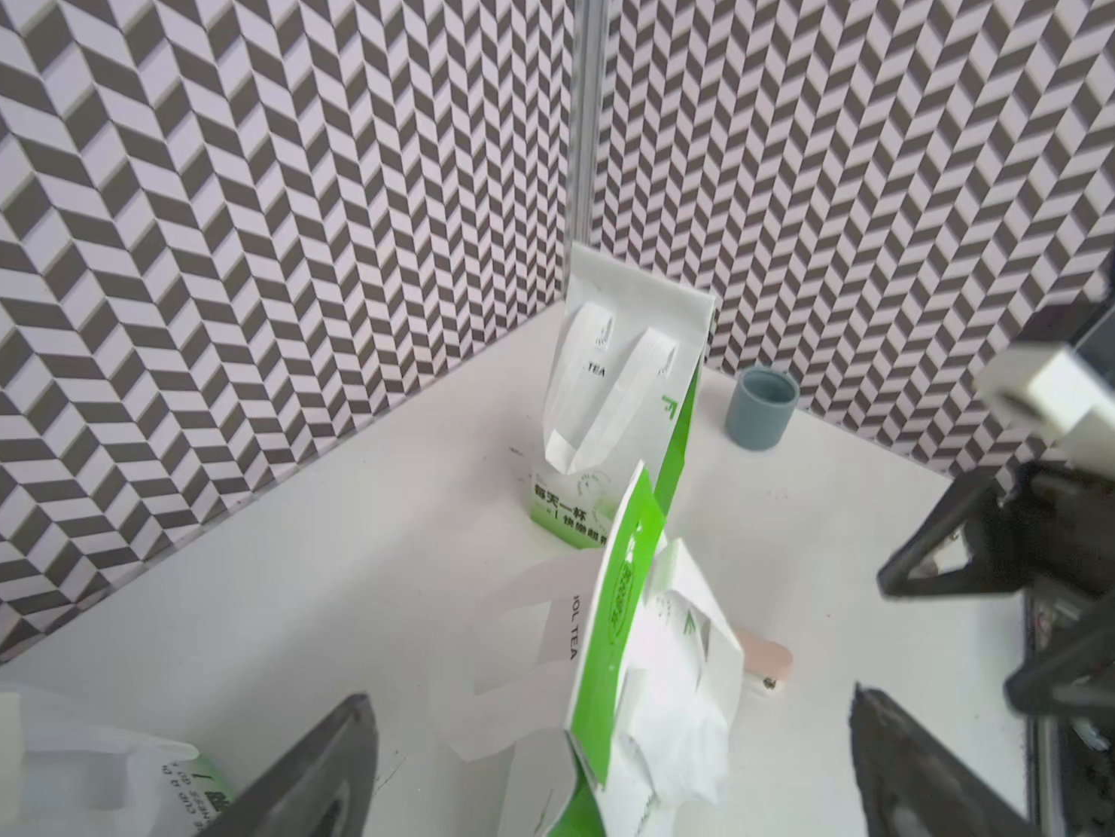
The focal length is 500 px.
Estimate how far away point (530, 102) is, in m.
0.643
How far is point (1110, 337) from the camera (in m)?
0.196
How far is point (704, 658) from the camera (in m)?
0.264
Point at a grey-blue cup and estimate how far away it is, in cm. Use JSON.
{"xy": [765, 395], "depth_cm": 63.9}
